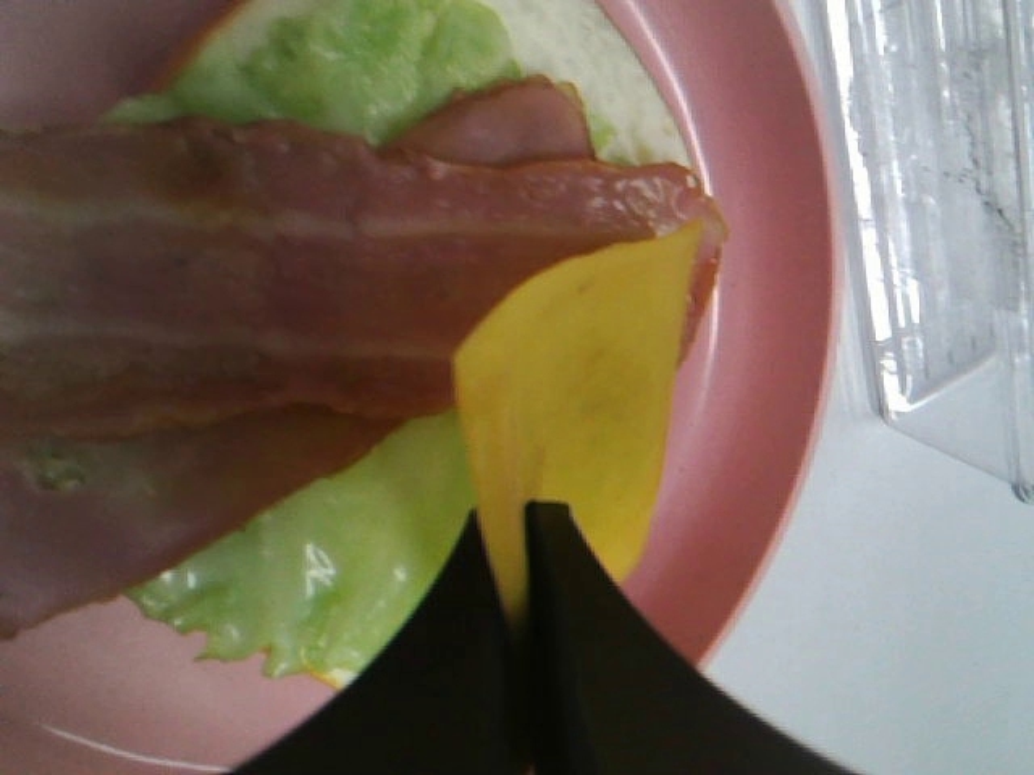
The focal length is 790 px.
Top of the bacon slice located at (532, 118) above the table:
0.032m
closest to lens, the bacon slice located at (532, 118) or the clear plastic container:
The bacon slice
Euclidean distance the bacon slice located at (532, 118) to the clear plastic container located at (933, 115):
0.111m
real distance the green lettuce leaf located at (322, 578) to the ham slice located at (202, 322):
0.050m
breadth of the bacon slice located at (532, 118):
0.012m
